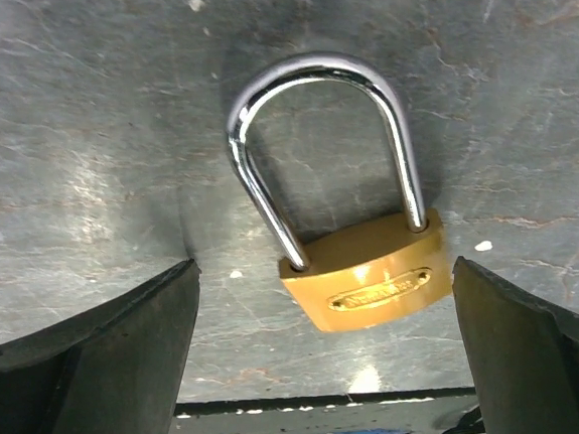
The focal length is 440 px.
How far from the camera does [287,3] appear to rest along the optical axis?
0.093 metres

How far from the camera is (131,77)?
102 millimetres

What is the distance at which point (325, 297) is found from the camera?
0.498 ft

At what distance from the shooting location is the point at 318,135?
120 mm

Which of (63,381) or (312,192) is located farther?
(312,192)

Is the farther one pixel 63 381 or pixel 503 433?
pixel 503 433

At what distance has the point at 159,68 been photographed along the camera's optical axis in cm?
10.1

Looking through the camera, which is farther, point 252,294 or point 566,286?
point 566,286

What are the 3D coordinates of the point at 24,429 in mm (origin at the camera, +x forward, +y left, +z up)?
(68, 39, -31)

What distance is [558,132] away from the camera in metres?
0.127

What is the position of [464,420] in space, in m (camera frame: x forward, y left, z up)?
(0.340, -0.142, -0.165)

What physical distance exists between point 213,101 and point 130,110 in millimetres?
20

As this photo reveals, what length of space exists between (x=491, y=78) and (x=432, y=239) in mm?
53

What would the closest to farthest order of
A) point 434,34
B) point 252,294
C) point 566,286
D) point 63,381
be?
point 63,381 < point 434,34 < point 252,294 < point 566,286

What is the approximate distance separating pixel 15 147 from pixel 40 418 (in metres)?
0.070

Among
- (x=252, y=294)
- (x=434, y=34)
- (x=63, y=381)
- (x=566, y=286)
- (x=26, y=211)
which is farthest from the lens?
(x=566, y=286)

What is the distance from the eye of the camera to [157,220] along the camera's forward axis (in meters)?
0.138

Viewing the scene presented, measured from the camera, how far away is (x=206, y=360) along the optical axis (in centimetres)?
21.3

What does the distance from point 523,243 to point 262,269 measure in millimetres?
106

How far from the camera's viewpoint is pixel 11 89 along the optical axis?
0.334 feet

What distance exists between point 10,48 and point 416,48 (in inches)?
3.48

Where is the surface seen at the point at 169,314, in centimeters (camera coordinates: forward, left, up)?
(12.4, 3.3, -2.7)

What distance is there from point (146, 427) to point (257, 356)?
0.111 metres
